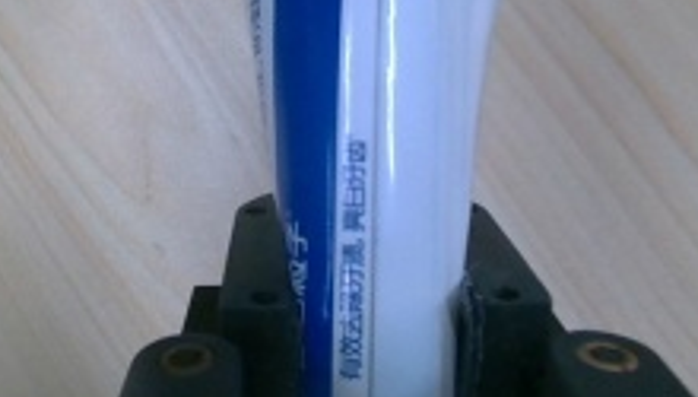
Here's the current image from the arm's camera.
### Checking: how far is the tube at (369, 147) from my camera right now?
The camera is 79mm from the tube at (369, 147).

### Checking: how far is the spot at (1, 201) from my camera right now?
The camera is 180mm from the spot at (1, 201).

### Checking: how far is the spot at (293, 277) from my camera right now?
The camera is 83mm from the spot at (293, 277).

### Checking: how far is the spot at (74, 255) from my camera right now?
The camera is 177mm from the spot at (74, 255).

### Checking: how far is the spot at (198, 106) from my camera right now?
The camera is 192mm from the spot at (198, 106).

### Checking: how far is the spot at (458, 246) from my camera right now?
The camera is 83mm from the spot at (458, 246).

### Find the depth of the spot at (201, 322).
Approximately 84mm.

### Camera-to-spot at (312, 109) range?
It's roughly 80mm from the lens.

